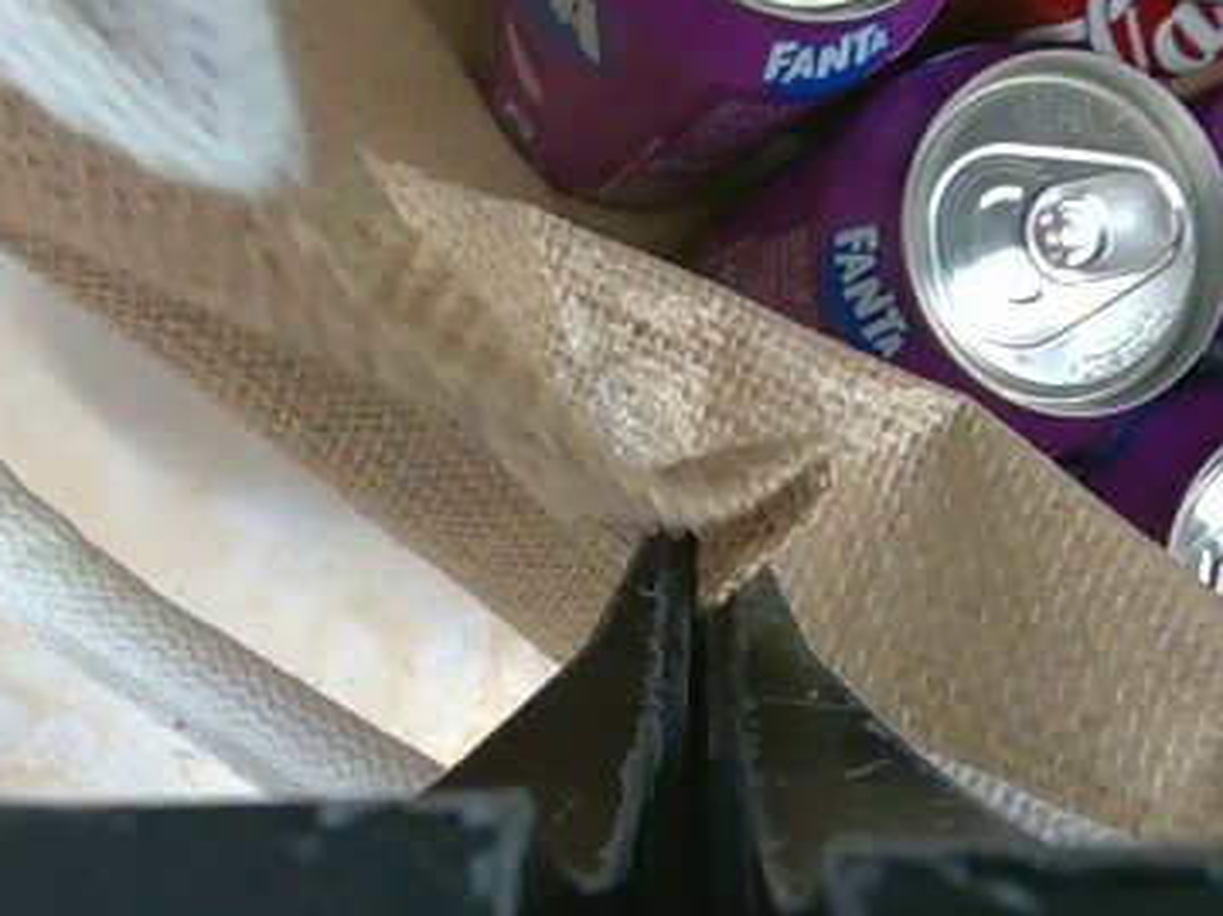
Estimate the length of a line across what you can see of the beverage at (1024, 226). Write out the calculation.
Real size ~ 6.1 cm
Endpoints: (841, 130), (1212, 325)
Apparent size = sqrt((1212 - 841)**2 + (325 - 130)**2) = 419 px
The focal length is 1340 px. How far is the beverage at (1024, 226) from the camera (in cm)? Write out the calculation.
Depth = focal length * real size / apparent size = 1340 * 6.1 / 419 = 19.5 cm
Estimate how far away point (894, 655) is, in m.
0.149
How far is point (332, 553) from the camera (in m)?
0.270
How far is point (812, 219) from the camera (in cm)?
19.8
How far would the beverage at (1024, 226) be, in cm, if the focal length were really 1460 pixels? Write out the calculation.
Depth = focal length * real size / apparent size = 1460 * 6.1 / 419 = 21.3 cm
